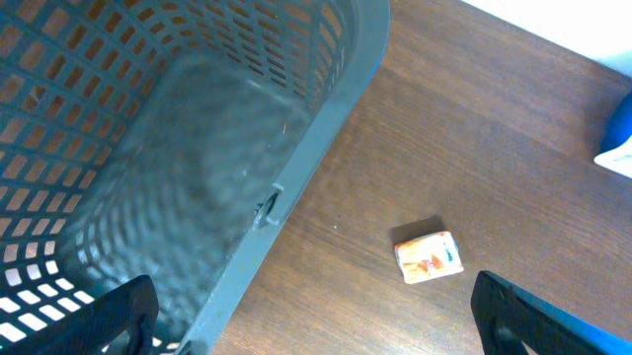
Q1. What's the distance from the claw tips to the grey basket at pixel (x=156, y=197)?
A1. around 408 millimetres

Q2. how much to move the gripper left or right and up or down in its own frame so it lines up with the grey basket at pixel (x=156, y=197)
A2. 221 millimetres left, then 145 millimetres down

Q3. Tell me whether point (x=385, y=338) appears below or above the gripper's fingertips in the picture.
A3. below

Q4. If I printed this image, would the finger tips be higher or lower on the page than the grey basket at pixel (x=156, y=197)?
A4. lower

